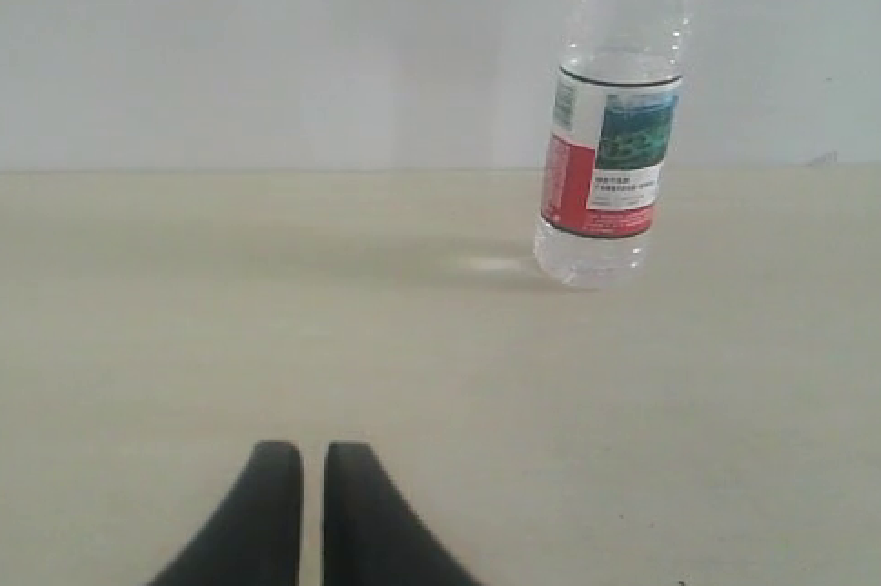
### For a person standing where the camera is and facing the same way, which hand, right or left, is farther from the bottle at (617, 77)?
left

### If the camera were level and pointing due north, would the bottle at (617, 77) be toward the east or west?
east

